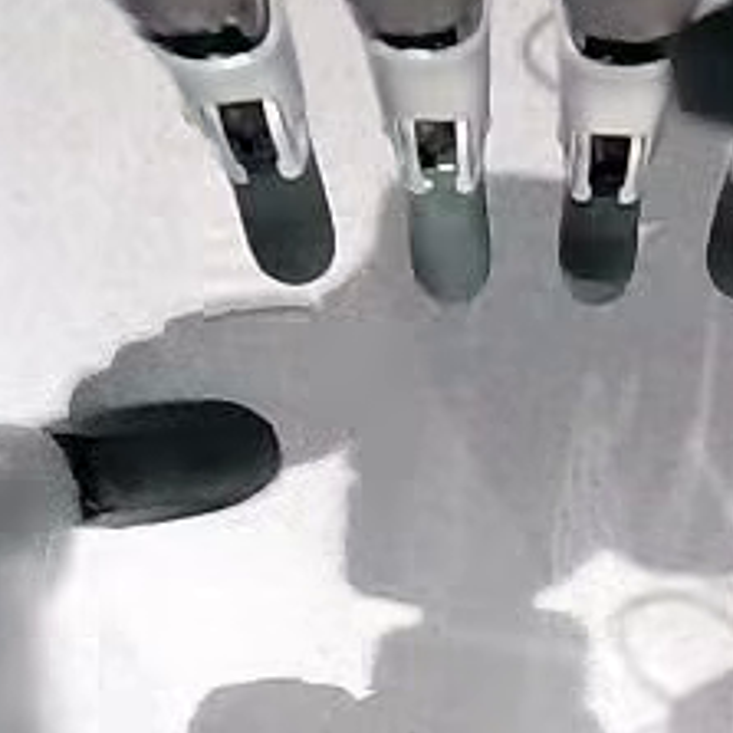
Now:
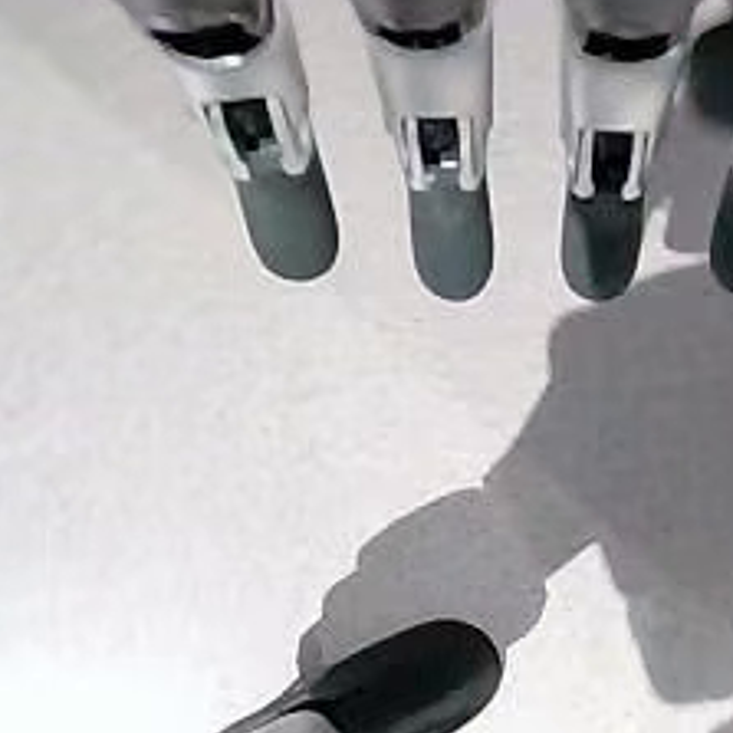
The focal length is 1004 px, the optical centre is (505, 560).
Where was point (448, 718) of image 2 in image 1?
[205, 516]
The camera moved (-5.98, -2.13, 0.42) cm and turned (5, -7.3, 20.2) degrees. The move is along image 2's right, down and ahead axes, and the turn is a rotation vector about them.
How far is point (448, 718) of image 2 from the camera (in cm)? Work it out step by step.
Match in image 1: (205, 516)
Lens distortion: small
With the camera's turn undone = (205, 516) rotated by (-5, 7.3, -20.2) degrees = (355, 684)
Disparity in x = 355 - 448 = -93 px
Pixels from centre = 355 - 505 = -150 px
Depth = (focal length * move right - pixels from centre * move ahead) / disparity = (1004 * (-5.98) - (-150) * 0.42) / (-93) = (-6003.92 - (-63)) / (-93) = -5940.92 / (-93) = 63.9 cm
